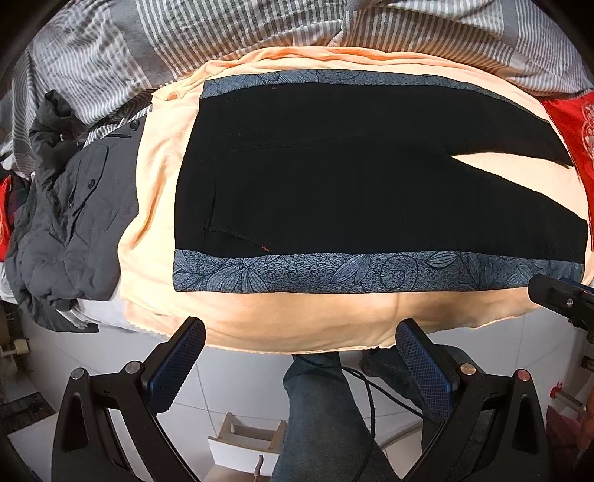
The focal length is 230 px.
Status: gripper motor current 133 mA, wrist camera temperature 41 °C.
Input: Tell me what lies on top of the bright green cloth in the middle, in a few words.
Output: The cloth is peach; black pants lie on it.
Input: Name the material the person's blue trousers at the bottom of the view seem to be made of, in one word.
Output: Denim
Input: Find the distance between the black pants at (334, 178) and the camera. (Unit: millimetres)
Output: 268
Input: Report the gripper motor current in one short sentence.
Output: The gripper motor current is 133 mA.
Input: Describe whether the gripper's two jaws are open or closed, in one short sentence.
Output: The gripper's jaws are wide open.
